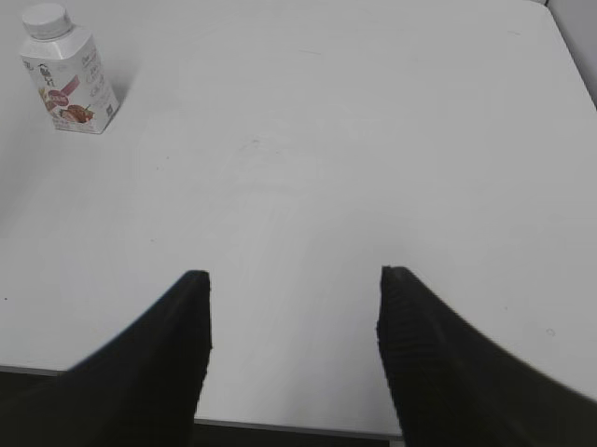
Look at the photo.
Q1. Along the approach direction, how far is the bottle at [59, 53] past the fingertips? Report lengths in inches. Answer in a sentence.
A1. Along where the gripper points, the separation between its tips and the bottle at [59, 53] is 12 inches.

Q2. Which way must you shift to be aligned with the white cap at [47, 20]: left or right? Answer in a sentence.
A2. To bring the tool in line with the white cap at [47, 20], nudge it left.

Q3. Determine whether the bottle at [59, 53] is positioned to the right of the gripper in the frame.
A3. No.

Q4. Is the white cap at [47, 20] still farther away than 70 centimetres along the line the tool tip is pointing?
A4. No.

